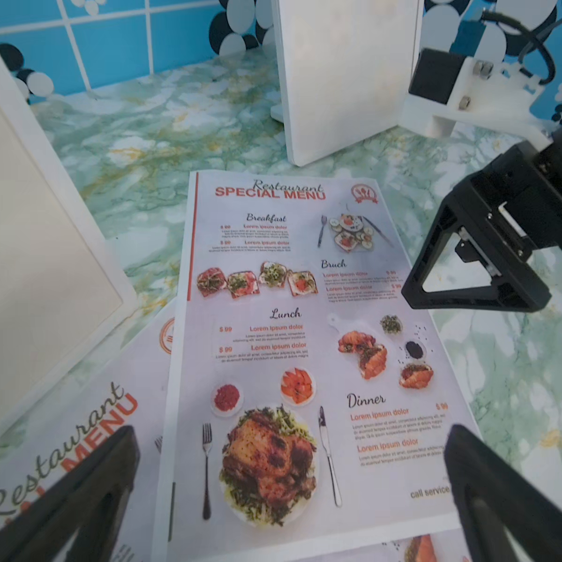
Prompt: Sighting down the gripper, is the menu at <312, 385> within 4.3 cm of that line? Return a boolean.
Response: false

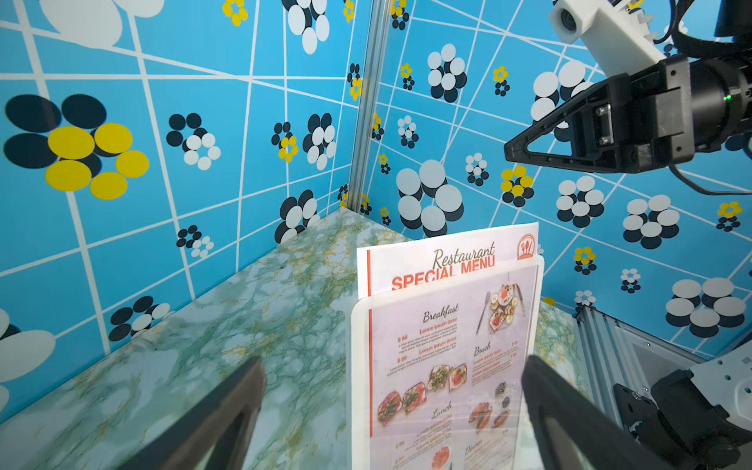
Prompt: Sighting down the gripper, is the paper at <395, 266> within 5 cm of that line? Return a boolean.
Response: true

